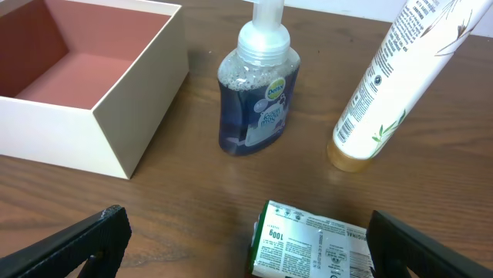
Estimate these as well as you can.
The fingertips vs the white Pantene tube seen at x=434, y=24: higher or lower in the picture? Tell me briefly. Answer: In the picture, the fingertips appear lower than the white Pantene tube seen at x=434, y=24.
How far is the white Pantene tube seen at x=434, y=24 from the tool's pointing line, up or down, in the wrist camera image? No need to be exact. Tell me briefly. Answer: Target offset 71 mm up.
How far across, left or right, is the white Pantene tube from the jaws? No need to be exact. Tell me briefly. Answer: Probably 113 mm to the right.
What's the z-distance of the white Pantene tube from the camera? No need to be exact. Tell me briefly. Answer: Estimated at 148 mm.
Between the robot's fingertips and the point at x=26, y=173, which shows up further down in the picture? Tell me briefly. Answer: The robot's fingertips are further down in the picture.
